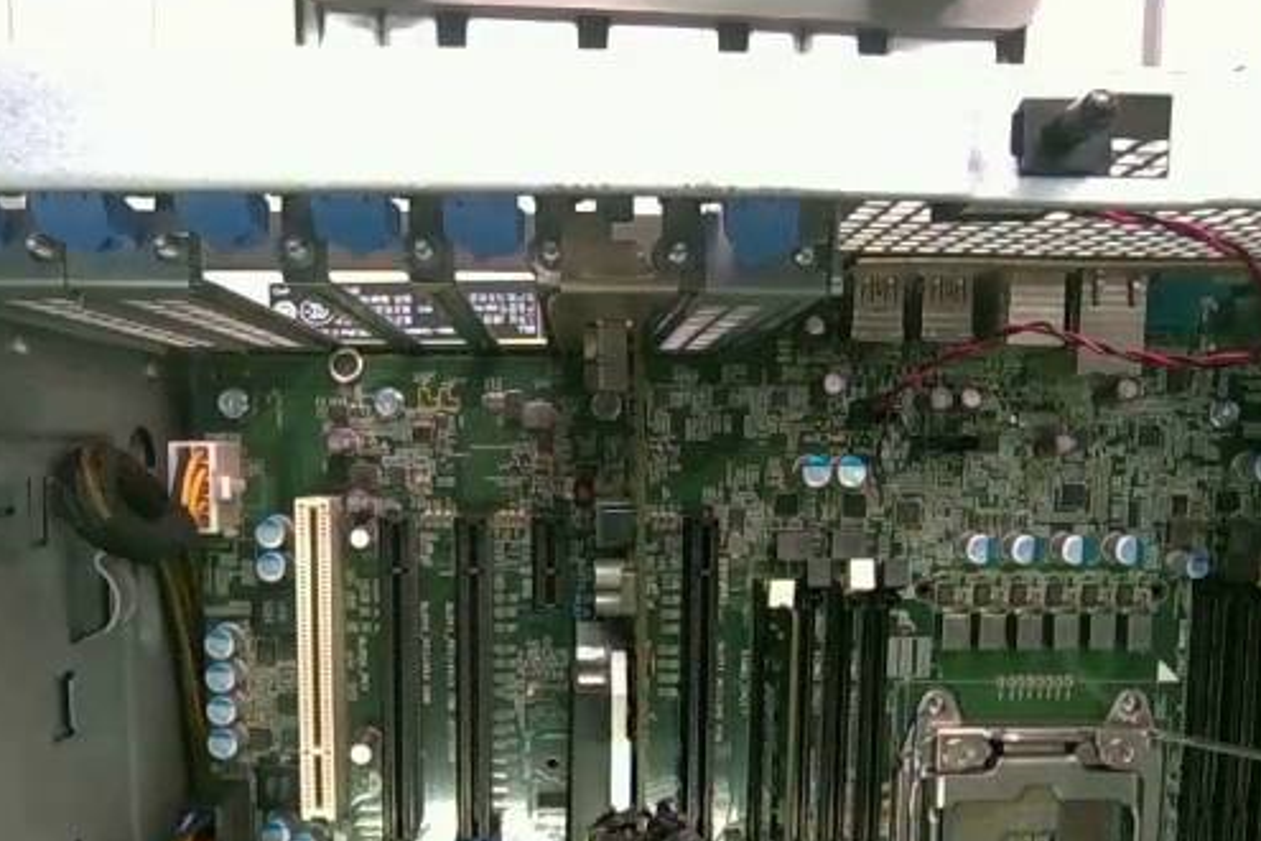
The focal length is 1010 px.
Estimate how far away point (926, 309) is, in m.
0.255
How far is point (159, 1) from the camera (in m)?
0.275
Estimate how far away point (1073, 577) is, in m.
0.278
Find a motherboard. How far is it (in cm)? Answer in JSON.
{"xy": [847, 615], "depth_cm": 27.4}
